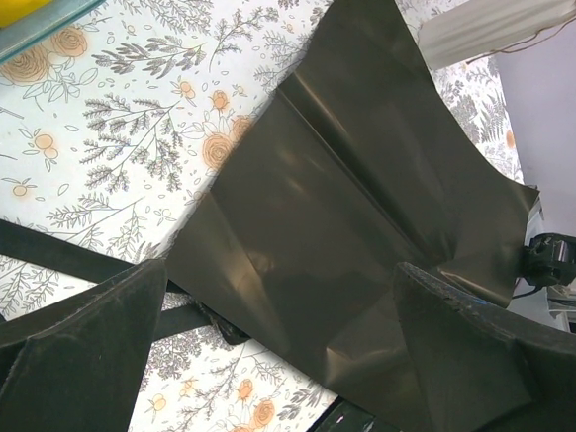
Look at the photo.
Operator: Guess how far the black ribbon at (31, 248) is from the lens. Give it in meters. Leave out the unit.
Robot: 0.288
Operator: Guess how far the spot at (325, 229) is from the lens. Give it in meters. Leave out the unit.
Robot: 0.481
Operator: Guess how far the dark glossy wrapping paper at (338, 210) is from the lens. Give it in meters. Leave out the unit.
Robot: 0.499
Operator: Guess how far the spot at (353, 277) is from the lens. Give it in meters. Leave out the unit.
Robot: 0.507
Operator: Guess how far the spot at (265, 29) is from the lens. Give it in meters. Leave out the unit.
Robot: 0.445
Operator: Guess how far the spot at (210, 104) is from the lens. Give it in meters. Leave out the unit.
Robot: 0.395
